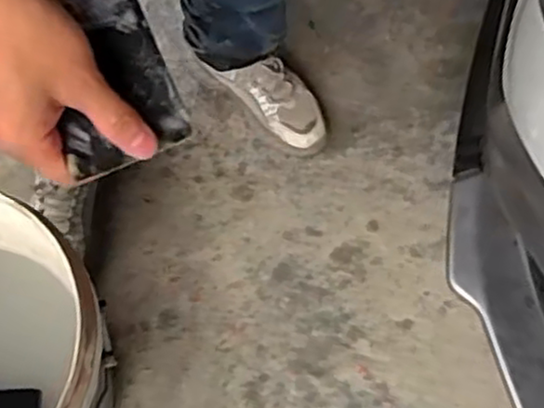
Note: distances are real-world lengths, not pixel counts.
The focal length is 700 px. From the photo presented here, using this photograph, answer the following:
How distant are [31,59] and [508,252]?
0.458 metres

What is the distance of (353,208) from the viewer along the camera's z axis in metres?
1.042

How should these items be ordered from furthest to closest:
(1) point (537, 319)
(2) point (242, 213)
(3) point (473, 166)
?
(2) point (242, 213) > (3) point (473, 166) > (1) point (537, 319)

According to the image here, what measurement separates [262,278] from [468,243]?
396 millimetres

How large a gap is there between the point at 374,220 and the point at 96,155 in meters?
0.695

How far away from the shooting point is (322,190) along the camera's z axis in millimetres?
1048

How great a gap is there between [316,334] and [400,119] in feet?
1.220

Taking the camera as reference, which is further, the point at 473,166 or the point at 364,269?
the point at 364,269

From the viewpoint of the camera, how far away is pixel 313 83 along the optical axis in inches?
43.84

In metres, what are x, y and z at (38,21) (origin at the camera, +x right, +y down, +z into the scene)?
(-0.115, -0.089, 0.336)

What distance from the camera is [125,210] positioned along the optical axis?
1013 millimetres

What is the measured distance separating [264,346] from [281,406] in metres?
0.082

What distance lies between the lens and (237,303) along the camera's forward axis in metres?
0.966

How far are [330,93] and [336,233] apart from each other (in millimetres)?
236

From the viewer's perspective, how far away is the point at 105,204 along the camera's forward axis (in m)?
1.000

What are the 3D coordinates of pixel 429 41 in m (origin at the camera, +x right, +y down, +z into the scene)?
(0.252, -0.264, 1.183)

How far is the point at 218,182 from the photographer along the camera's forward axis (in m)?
1.048

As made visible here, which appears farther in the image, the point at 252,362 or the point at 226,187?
the point at 226,187

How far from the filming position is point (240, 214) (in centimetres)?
102.2

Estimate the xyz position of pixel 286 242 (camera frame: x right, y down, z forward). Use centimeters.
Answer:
(2.0, 5.5, 100.4)

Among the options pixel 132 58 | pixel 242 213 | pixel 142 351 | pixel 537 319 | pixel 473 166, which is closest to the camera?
pixel 132 58

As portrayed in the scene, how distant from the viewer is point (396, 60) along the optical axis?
3.803 feet
